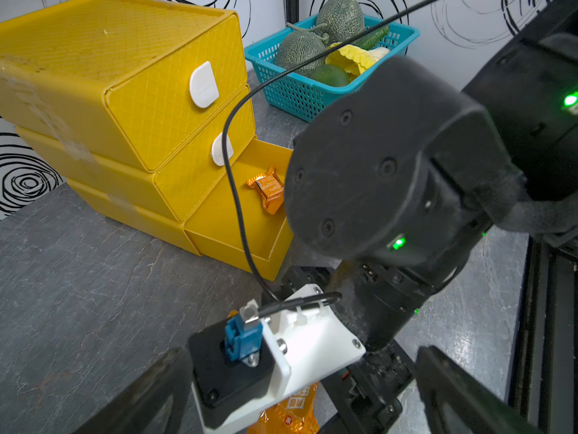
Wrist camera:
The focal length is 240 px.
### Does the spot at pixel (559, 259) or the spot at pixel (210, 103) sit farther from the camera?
the spot at pixel (559, 259)

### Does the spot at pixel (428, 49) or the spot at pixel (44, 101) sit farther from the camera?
the spot at pixel (428, 49)

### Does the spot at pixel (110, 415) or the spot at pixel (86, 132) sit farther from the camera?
the spot at pixel (86, 132)

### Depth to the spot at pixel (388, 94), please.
7.6 cm

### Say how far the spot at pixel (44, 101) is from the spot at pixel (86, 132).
3.3 cm

